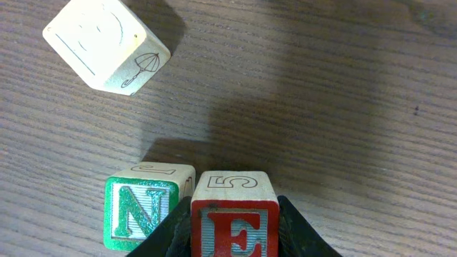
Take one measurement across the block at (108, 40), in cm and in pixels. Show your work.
Physical span ≈ 3.1 cm
Edges: (76, 73), (134, 15)
Apparent span = √((134 − 76)² + (73 − 15)²) = 82 px
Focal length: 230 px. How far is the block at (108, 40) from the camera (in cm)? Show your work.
Depth = focal length × physical span / apparent span = 230 × 3.1 / 82 = 8.7 cm
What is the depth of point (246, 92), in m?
0.11
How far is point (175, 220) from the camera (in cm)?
7.4
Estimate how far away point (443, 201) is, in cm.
11.1
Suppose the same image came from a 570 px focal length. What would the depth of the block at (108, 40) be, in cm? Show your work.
Depth = focal length × physical span / apparent span = 570 × 3.1 / 82 = 21.5 cm
